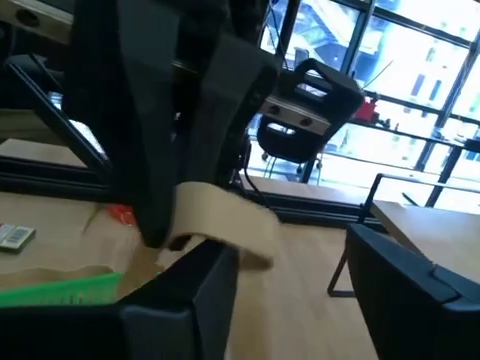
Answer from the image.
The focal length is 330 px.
1. How far are the gripper fingertips from the green basket at (x=82, y=291), in cm? Answer in JSON.
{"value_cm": 25}
